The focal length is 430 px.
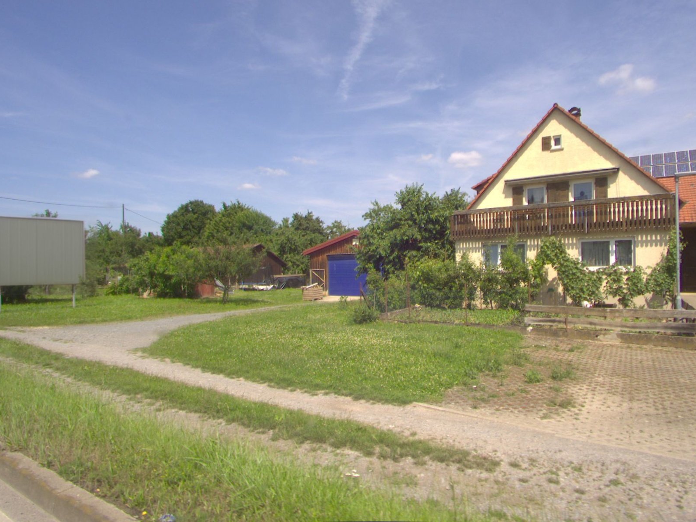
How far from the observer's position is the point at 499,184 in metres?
21.4

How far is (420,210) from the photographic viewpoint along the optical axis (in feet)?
82.1

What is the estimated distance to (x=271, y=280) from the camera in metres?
40.9

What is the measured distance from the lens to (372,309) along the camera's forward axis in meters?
14.7

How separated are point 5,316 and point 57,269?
4154 millimetres

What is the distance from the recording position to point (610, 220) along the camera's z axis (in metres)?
16.7

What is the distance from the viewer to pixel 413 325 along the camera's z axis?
13.4 meters

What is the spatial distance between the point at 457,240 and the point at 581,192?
6.15 meters

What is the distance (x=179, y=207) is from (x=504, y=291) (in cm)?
6473

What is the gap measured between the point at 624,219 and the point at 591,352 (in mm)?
9204

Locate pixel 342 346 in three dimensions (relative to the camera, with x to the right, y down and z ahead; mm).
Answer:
(-127, 1911, 9949)

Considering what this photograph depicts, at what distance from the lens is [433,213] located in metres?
25.0

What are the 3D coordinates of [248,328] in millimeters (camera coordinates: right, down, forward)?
(-3056, 1993, 13324)

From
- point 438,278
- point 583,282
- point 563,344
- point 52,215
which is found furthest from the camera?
point 52,215

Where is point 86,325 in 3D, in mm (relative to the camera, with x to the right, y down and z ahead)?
(-9929, 2380, 16927)

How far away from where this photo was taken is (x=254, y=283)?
1576 inches

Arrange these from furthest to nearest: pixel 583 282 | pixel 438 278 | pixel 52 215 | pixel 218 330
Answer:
pixel 52 215, pixel 438 278, pixel 583 282, pixel 218 330

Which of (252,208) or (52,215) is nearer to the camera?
(52,215)

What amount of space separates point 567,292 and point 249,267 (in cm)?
1762

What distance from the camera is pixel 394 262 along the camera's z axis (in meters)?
25.3

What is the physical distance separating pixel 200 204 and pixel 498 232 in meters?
58.6

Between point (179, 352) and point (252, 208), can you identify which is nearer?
point (179, 352)

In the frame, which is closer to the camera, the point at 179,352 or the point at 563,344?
the point at 179,352
